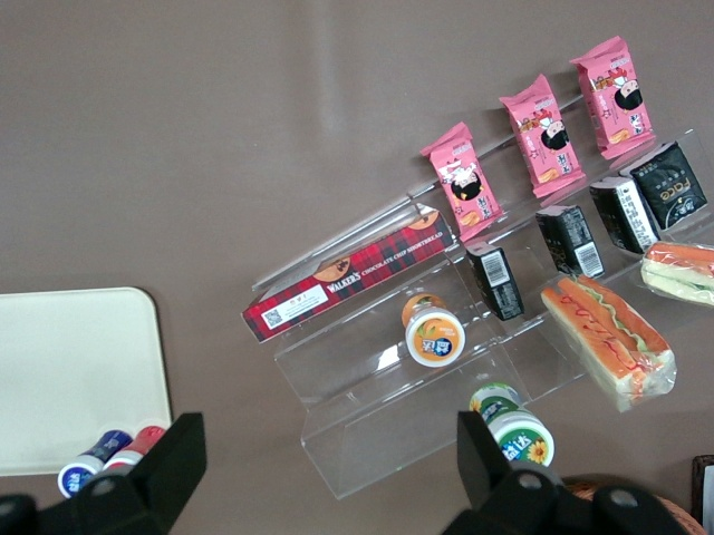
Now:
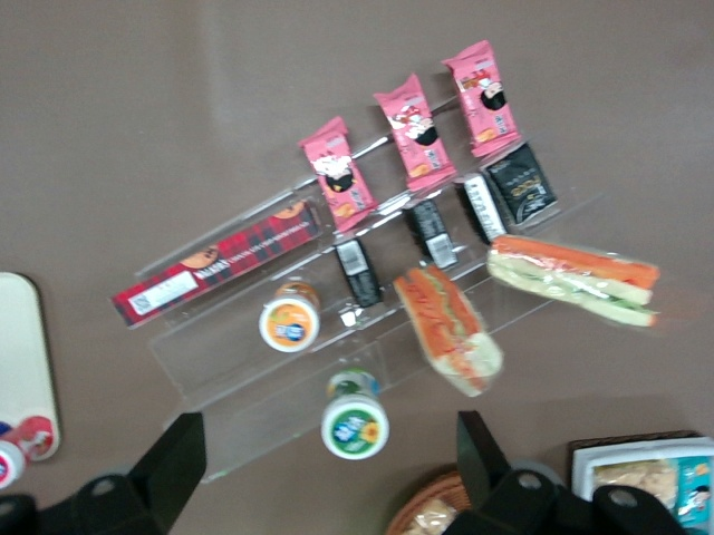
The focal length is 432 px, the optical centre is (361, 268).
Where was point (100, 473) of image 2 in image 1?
[212, 482]
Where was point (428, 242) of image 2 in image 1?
[576, 251]
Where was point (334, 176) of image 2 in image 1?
[460, 184]
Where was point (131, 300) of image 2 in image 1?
[263, 315]
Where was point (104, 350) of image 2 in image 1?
[217, 362]
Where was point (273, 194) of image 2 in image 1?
[388, 203]
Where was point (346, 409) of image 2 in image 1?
[512, 428]
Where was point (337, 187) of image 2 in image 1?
[463, 195]
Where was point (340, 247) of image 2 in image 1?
[483, 258]
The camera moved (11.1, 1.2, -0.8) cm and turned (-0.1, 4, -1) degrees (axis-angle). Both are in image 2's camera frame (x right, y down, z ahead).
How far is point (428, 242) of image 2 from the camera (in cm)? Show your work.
In image 1: (576, 251)
Lens distortion: small
Without the rotation = (576, 251) rotated by (0.1, -4, 1) degrees = (540, 254)
Disparity in x = 540 - 428 = 112 px
Pixels from centre = 540 - 361 = 179 px
Depth = (focal length × move right - pixels from centre × move ahead) / disparity = (432 × 11.1 - 179 × (-0.8)) / 112 = (4795.2 - (-143.2)) / 112 = 4938.4 / 112 = 44.1 cm
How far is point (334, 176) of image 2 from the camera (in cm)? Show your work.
In image 1: (460, 184)
Lens distortion: small
Without the rotation = (460, 184) rotated by (0.1, -4, 1) degrees = (430, 186)
Disparity in x = 430 - 334 = 96 px
Pixels from centre = 430 - 361 = 69 px
Depth = (focal length × move right - pixels from centre × move ahead) / disparity = (432 × 11.1 - 69 × (-0.8)) / 96 = (4795.2 - (-55.2)) / 96 = 4850.4 / 96 = 50.5 cm
